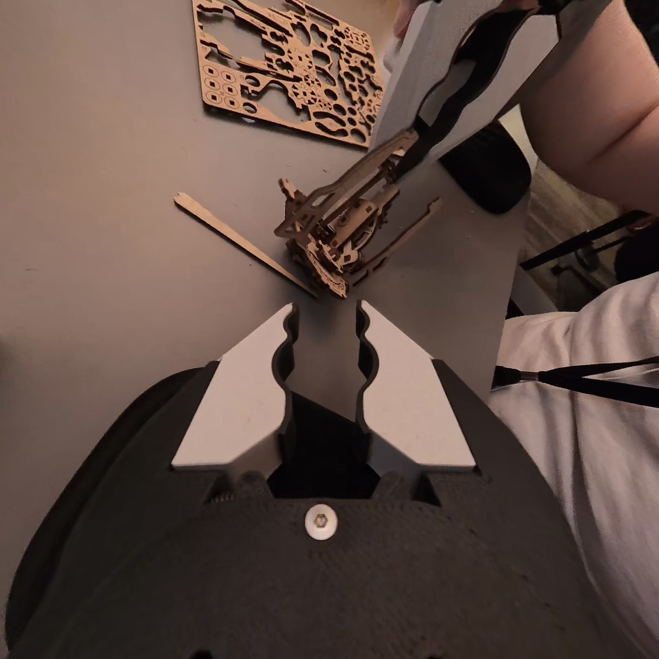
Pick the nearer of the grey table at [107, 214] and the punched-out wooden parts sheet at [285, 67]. grey table
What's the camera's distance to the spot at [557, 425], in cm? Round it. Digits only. 24
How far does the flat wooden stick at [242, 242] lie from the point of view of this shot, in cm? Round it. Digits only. 17
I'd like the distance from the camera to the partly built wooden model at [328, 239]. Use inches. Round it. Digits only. 6
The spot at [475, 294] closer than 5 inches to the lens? nope
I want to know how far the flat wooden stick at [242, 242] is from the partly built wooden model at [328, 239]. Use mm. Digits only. 55
